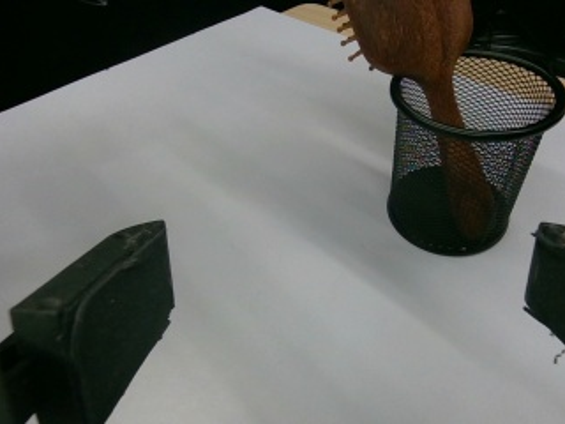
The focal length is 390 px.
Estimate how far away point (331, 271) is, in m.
0.247
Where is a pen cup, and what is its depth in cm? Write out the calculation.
Position in the image: (512, 99)
Opposite edges: (476, 252), (480, 52)
Size in pixels = √((480 − 476)² + (252 − 52)²) = 200 px
Actual size ≈ 12.2 cm
Distance = focal length × actual size ÷ size in pixels = 390 × 12.2 ÷ 200 = 23.8 cm
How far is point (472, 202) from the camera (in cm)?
21.7
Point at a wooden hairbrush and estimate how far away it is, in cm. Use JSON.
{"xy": [412, 32], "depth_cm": 19.9}
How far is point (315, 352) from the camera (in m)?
0.212
